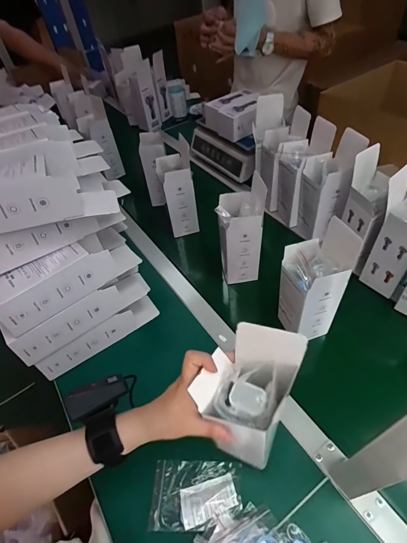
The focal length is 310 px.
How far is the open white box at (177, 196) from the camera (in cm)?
80.0
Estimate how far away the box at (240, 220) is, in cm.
64.5
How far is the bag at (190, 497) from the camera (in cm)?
45.3
